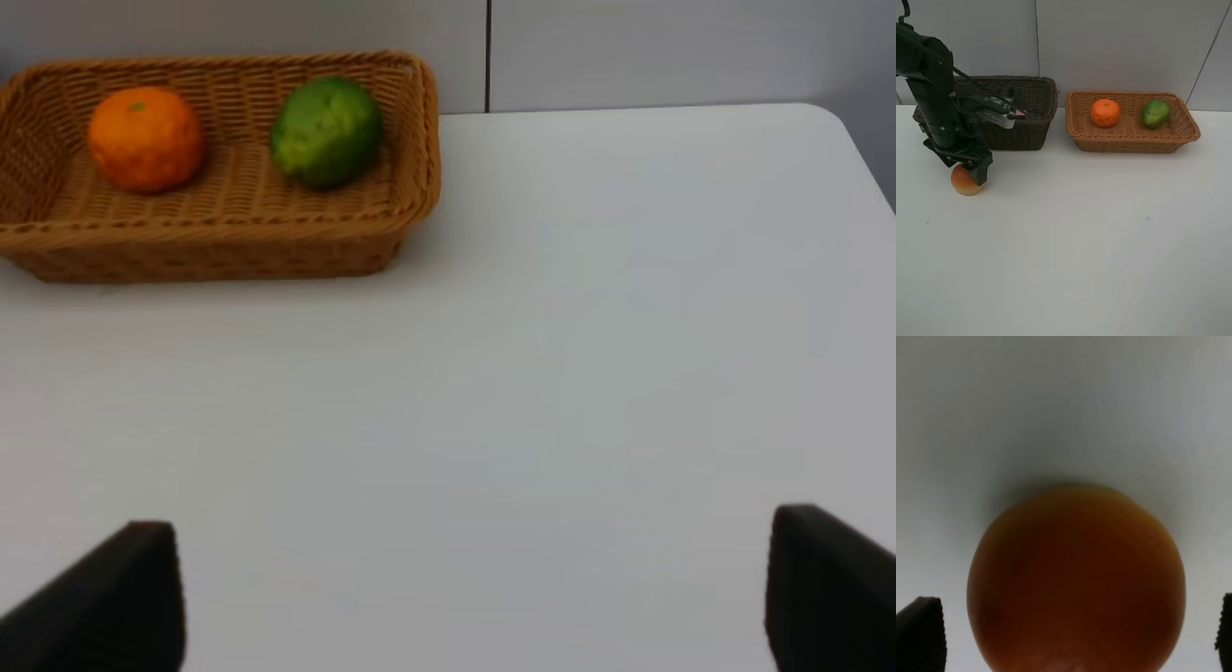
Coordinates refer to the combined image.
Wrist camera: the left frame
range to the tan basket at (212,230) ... 482 mm
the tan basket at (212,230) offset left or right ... Left: 136 mm
